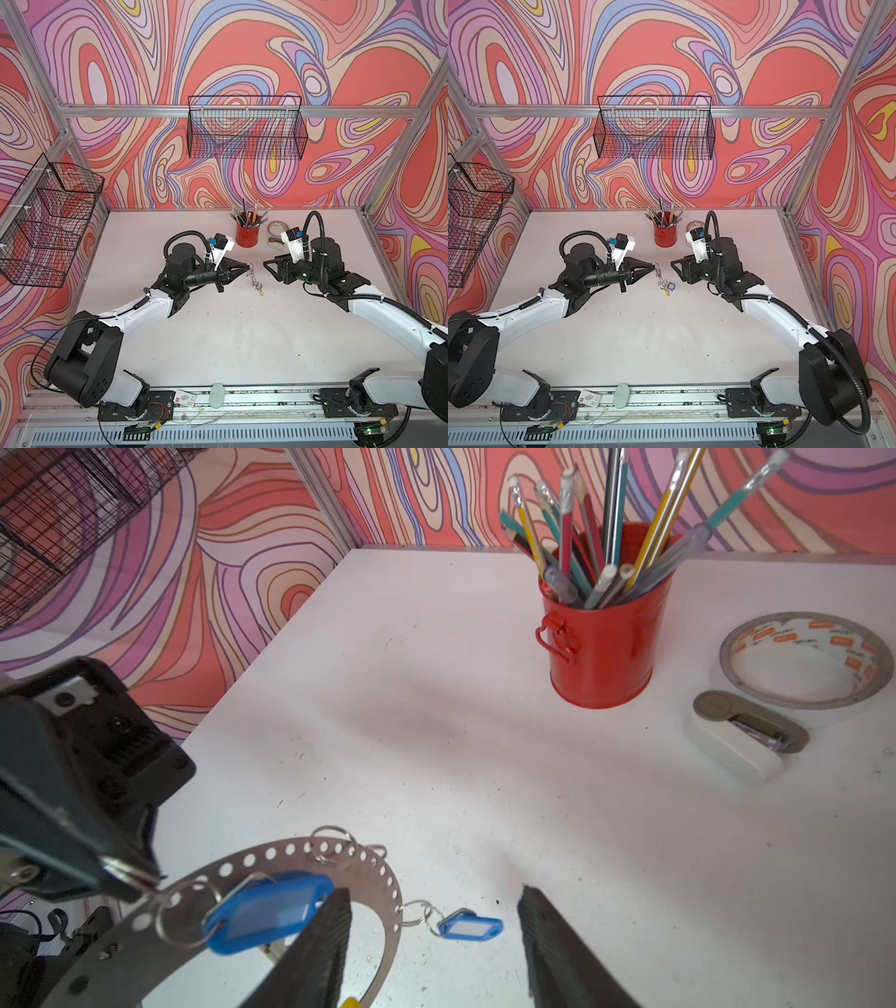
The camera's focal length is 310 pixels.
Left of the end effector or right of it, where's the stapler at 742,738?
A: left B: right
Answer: B
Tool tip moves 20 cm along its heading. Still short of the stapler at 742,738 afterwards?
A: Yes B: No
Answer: B
